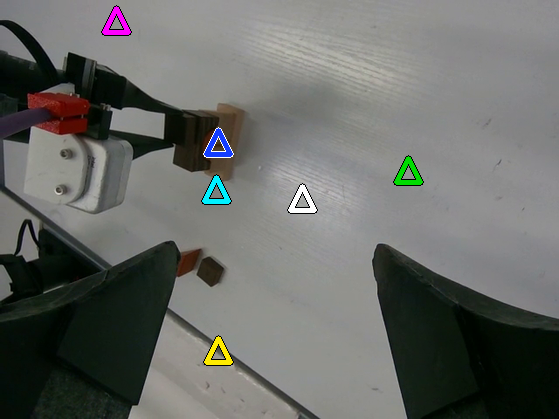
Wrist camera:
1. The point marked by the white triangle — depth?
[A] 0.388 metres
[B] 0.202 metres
A
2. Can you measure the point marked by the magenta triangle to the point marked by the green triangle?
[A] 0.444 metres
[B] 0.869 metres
A
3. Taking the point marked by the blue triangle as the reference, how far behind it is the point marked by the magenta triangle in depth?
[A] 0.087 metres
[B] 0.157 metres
A
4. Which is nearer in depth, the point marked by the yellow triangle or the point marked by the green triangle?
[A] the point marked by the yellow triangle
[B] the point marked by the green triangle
B
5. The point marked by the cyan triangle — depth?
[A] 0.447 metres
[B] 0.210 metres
A
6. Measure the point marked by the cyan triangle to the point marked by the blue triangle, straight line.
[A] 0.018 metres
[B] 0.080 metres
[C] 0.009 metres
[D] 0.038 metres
B
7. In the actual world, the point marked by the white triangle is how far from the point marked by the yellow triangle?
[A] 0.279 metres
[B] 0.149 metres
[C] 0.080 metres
A
